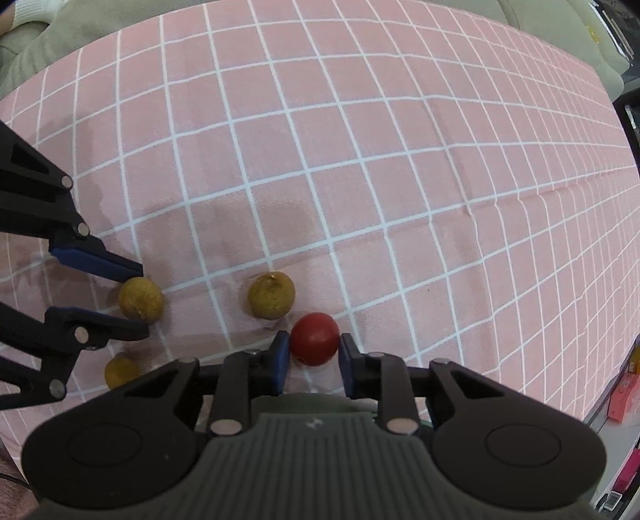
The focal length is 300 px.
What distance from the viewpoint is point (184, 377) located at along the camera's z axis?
0.257 ft

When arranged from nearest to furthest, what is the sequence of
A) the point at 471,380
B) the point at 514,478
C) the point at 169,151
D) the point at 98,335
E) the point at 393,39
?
1. the point at 514,478
2. the point at 471,380
3. the point at 98,335
4. the point at 169,151
5. the point at 393,39

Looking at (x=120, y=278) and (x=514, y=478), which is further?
(x=120, y=278)

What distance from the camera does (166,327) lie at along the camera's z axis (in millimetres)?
154

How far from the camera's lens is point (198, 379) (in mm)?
86

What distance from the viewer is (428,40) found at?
0.723 ft

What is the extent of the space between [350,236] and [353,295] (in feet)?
0.12

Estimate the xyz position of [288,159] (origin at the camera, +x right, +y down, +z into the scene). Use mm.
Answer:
(-19, -62, 178)

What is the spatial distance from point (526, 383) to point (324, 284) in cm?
22.0

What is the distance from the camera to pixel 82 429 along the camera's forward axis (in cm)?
4.0

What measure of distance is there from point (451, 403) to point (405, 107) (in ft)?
0.69

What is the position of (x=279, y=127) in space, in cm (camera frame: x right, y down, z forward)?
(-2.6, -8.5, 17.9)

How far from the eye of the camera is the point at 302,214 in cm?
17.8

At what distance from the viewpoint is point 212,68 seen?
17.1 centimetres

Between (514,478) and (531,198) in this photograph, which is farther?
(531,198)

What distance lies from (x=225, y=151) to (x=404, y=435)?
0.17m

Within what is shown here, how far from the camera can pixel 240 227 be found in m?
0.17

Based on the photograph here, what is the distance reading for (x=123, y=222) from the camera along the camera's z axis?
0.15 m

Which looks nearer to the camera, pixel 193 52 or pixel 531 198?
pixel 193 52

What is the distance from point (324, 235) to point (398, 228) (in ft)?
0.17

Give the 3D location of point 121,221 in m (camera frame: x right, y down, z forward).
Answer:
(-0.119, -0.024, 0.152)

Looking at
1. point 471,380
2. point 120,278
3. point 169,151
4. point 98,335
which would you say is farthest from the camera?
point 169,151

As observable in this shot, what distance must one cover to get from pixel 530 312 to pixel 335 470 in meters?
0.26
